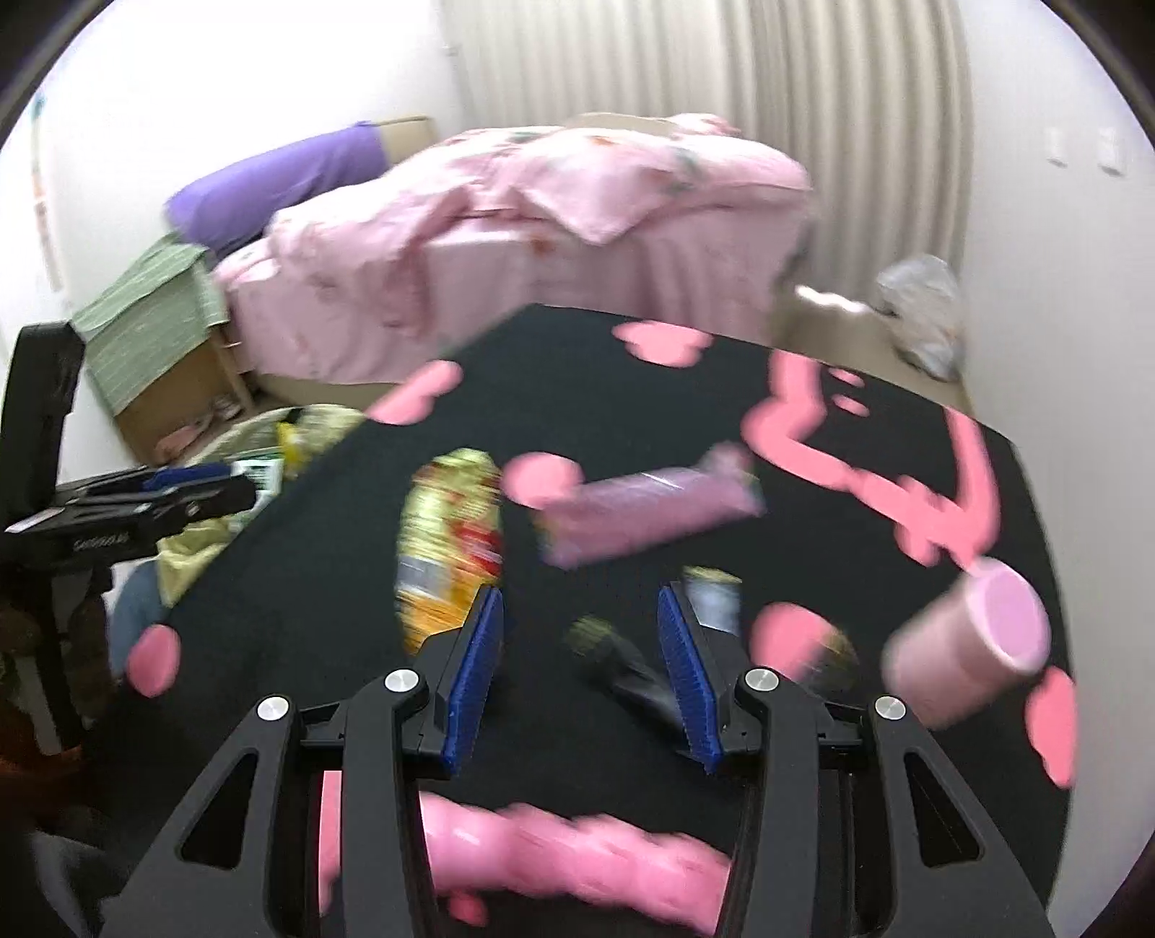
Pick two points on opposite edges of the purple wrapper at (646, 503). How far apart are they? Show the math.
Physical size ≈ 3.6 cm
Opposite edges: (638, 474), (658, 542)
Apparent size = √((658 - 638)² + (542 - 474)²) = 71 px
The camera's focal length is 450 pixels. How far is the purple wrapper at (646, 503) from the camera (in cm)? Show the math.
Depth = focal length · physical size / apparent size = 450 · 3.6 / 71 = 22.8 cm
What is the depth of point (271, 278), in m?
0.925
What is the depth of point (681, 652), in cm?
9.2
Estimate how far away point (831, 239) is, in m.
1.591
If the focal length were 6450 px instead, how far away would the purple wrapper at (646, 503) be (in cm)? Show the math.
Depth = focal length · physical size / apparent size = 6450 · 3.6 / 71 = 327.0 cm
